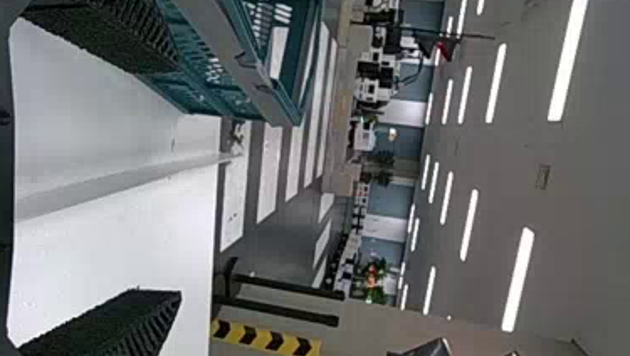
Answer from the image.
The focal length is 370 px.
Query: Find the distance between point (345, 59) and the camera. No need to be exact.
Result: 23 feet.
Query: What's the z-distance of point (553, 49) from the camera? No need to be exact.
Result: 13 feet.
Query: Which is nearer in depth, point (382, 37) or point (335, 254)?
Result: Point (382, 37).
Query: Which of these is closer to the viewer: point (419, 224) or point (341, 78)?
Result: Point (341, 78).
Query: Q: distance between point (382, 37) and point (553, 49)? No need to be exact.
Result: 17 feet.
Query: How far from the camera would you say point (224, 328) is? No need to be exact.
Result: 8 feet.
